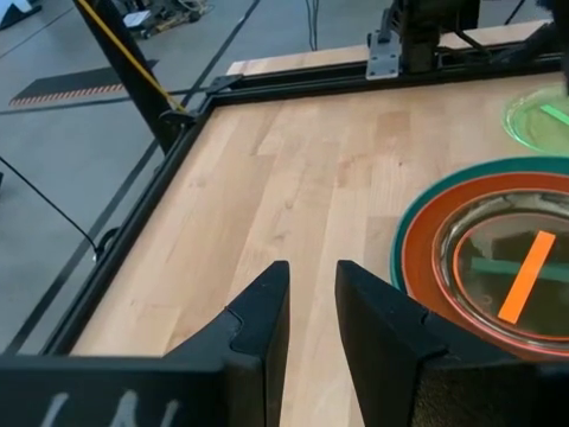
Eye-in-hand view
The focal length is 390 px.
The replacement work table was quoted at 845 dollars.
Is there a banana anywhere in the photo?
No, there isn't
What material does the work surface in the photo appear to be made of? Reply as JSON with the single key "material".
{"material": "wood"}
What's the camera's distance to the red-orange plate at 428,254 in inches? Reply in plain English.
The red-orange plate at 428,254 lies at roughly 13.5 inches from the camera.
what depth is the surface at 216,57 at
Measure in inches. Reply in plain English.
The surface at 216,57 has a depth from the camera of 141.6 inches.
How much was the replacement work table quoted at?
845 dollars
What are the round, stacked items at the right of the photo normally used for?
serving or holding food
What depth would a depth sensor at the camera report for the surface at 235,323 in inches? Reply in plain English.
The z-distance from the camera to the surface at 235,323 is 2.7 inches.
